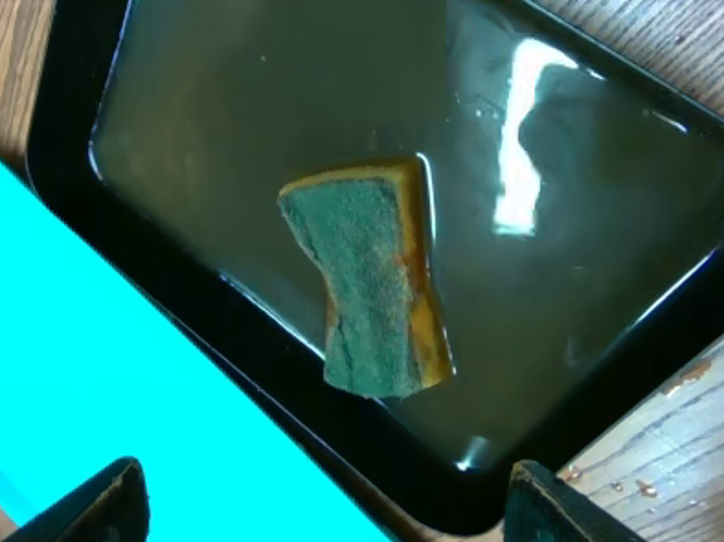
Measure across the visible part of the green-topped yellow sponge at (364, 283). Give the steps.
Physical size ~ 9.5 cm
Endpoints: (348, 168), (381, 396)
Size in the image = sqrt((381 - 348)**2 + (396 - 168)**2) = 230 px
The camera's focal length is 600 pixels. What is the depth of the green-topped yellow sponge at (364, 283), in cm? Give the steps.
Distance = focal length * physical size / size in the image = 600 * 9.5 / 230 = 24.8 cm
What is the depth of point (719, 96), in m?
0.185
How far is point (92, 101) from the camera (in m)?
0.293
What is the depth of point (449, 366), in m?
0.257
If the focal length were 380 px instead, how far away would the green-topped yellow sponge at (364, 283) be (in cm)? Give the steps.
Distance = focal length * physical size / size in the image = 380 * 9.5 / 230 = 15.7 cm
